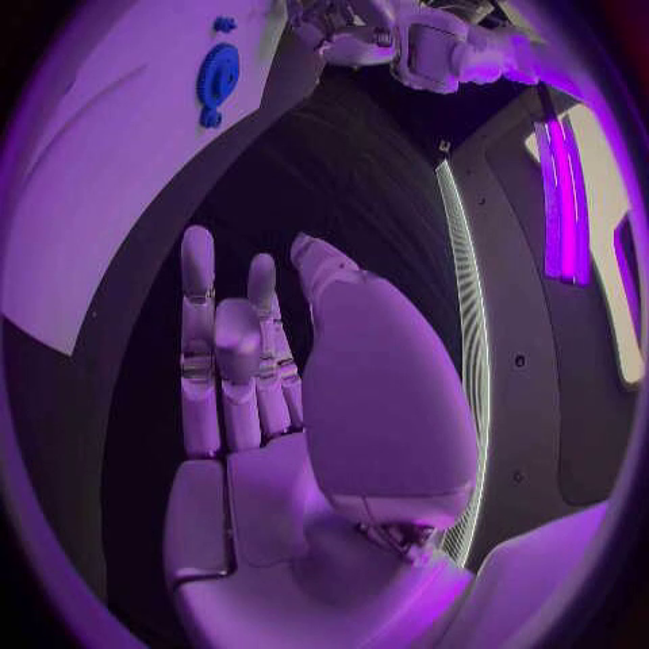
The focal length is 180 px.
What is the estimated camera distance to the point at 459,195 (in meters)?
1.708

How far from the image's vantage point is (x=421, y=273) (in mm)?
1238
